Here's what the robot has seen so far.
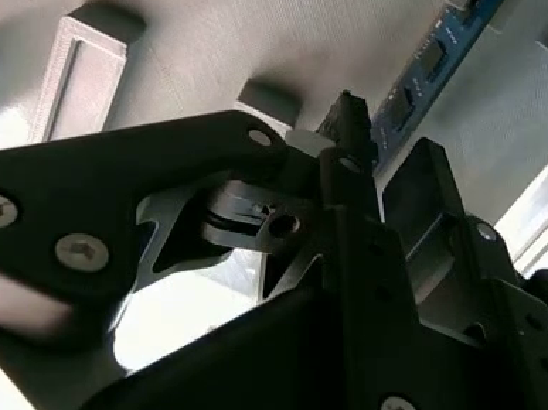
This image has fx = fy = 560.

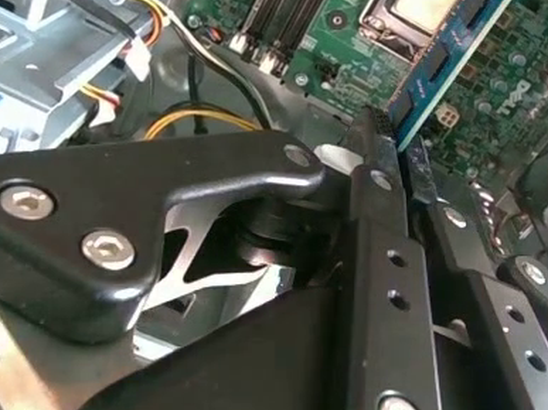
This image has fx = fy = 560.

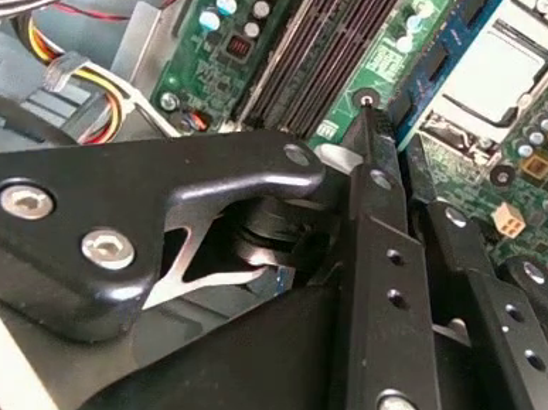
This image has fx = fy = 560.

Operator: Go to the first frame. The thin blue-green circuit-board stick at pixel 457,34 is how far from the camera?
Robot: Approximately 12.5 centimetres
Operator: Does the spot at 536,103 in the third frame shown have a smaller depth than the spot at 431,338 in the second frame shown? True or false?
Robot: False
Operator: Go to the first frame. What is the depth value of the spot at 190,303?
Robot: Approximately 21.9 centimetres
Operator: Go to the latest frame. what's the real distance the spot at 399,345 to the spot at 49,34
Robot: Approximately 22.8 centimetres
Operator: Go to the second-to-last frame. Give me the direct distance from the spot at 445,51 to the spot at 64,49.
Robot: Approximately 17.5 centimetres
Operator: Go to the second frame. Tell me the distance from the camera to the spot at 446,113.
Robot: Approximately 34.0 centimetres
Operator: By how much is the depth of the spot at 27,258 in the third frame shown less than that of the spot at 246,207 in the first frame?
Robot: 3.9 centimetres
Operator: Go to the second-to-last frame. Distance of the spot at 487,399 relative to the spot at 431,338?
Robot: Approximately 1.3 centimetres
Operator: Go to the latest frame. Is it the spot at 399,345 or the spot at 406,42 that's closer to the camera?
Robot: The spot at 399,345
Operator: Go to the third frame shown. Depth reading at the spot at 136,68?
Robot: Approximately 24.7 centimetres
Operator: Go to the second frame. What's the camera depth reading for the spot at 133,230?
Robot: Approximately 8.2 centimetres
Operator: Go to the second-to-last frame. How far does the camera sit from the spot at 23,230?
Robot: Approximately 7.5 centimetres
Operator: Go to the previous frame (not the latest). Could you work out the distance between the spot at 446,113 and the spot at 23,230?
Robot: Approximately 30.5 centimetres
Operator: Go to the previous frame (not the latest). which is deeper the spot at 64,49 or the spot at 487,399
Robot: The spot at 64,49
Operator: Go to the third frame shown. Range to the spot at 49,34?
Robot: Approximately 25.1 centimetres
